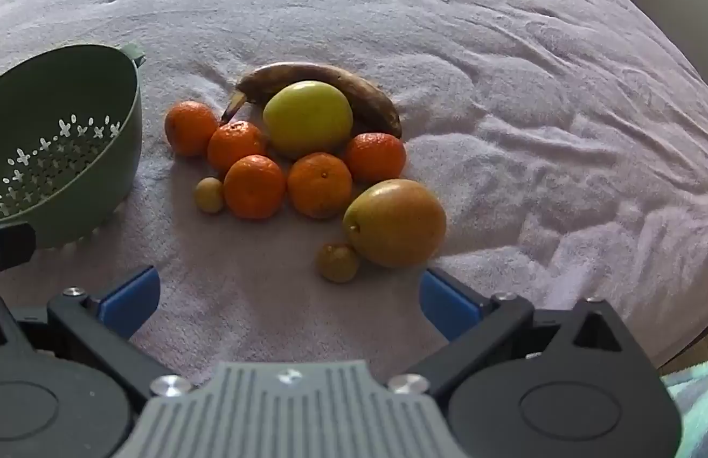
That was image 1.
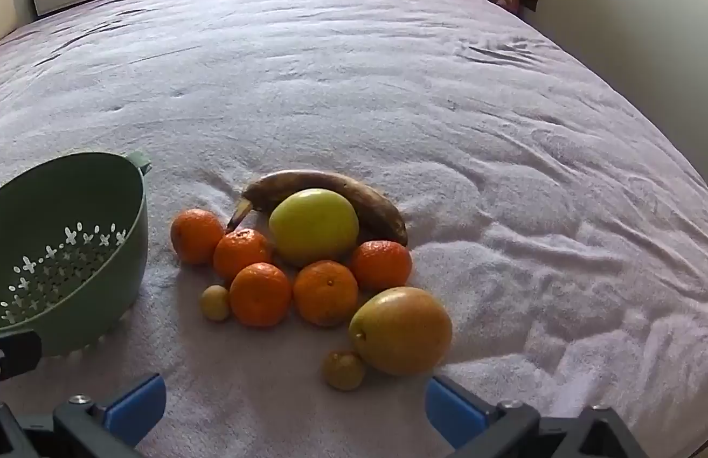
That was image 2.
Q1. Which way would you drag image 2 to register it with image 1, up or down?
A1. up

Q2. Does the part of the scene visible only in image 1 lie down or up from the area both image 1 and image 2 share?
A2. down

